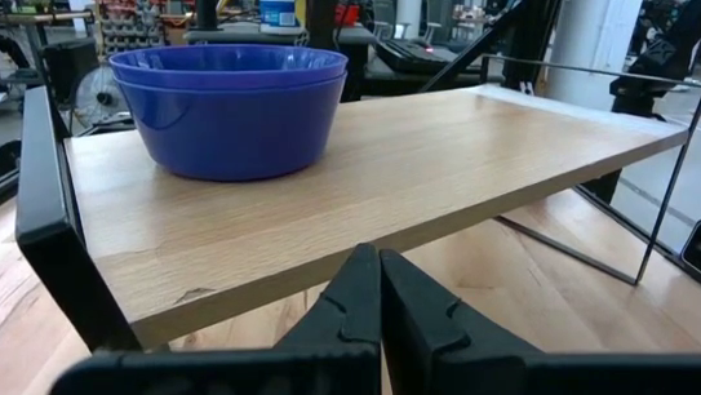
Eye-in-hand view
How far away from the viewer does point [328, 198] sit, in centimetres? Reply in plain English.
The depth of point [328, 198] is 17.1 centimetres.
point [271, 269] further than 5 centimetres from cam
Yes.
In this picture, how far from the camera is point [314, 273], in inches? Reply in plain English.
Point [314, 273] lies at roughly 5.4 inches from the camera.
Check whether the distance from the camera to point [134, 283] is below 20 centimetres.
Yes.
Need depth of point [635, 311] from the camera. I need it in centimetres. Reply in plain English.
Point [635, 311] has a depth from the camera of 33.8 centimetres.
